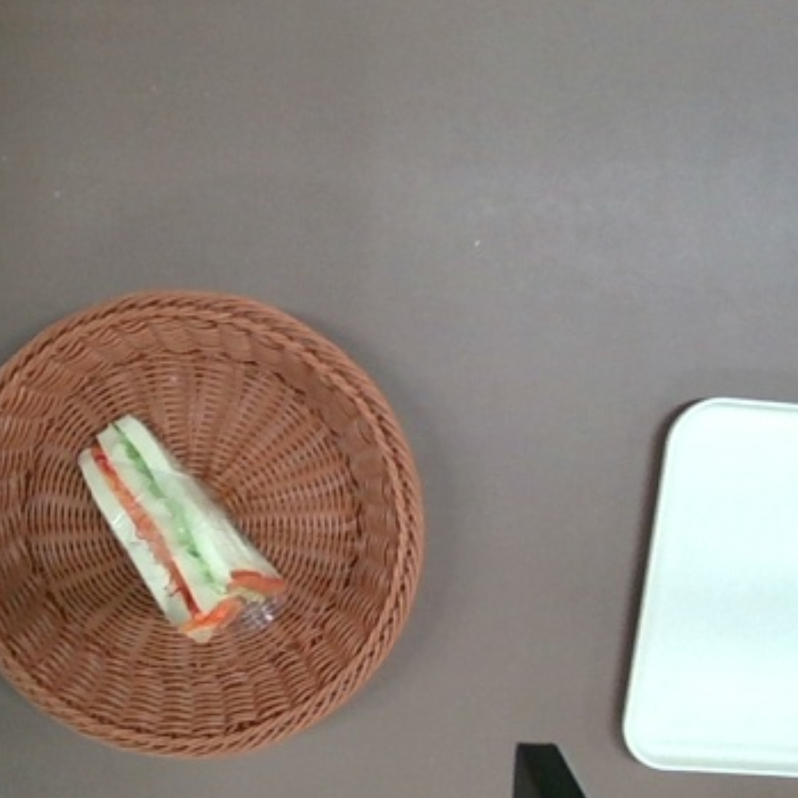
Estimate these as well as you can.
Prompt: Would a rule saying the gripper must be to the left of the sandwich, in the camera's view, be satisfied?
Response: no

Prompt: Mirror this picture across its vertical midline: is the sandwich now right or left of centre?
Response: right

